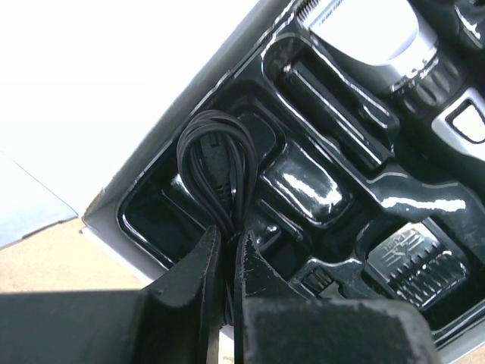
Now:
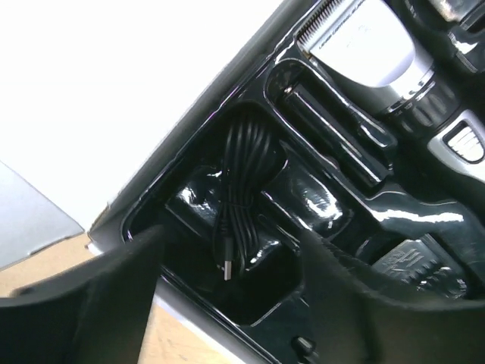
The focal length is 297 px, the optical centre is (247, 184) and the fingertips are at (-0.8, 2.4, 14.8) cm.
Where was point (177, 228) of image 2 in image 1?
[174, 215]
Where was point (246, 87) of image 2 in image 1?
[245, 64]
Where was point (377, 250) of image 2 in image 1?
[378, 234]
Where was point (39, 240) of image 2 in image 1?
[31, 224]
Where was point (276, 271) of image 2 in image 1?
[275, 258]
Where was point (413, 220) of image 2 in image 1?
[414, 203]
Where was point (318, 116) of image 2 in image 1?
[318, 96]
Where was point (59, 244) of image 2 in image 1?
[53, 227]
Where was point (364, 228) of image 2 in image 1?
[365, 211]
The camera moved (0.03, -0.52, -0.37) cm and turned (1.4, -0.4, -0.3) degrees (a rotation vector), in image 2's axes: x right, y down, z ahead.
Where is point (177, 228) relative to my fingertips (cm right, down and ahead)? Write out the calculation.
Match in image 1: (174, 215)
Lens distortion: small
Without the rotation = (174, 215) rotated by (-1.4, 0.4, 0.3) degrees = (176, 222)
Parallax in y = 222 − 228 = -6 px, too small to triangulate
Depth by eye ≈ 19.6 cm
Right of the camera = (x − centre x) × depth ÷ focal length = (177 − 247) × 19.6 ÷ 297 = -4.6 cm
Down from the camera = (y − centre y) × depth ÷ focal length = (228 − 184) × 19.6 ÷ 297 = 2.9 cm
Offset = (right, down, depth) − fingertips = (-4.6, 2.9, 19.6) − (-0.8, 2.4, 14.8) = (-3.8, 0.5, 4.8) cm
Between the fingers? no
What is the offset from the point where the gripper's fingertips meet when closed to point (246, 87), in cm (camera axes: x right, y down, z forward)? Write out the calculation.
Match in image 1: (245, 64)
Lens distortion: small
Without the rotation = (245, 64) rotated by (-1.4, 0.4, 0.3) degrees = (248, 72)
Parallax in y = 72 − 87 = -15 px
Pixels from centre = 72 − 184 = -112 px
Depth = (focal length × move down − pixels from centre × move ahead) ÷ parallax = (297 × (-0.52) − (-112) × (-0.37)) ÷ (-15) = (-154.44 − 41.44) ÷ (-15) = -195.88 ÷ (-15) = 13.1 cm
Right of the camera = (x − centre x) × depth ÷ focal length = (246 − 247) × 13.1 ÷ 297 = 0.0 cm
Down from the camera = (y − centre y) × depth ÷ focal length = (87 − 184) × 13.1 ÷ 297 = -4.3 cm
Offset = (right, down, depth) − fingertips = (0.0, -4.3, 13.1) − (-0.8, 2.4, 14.8) = (0.8, -6.7, -1.7) cm
Between the fingers? no
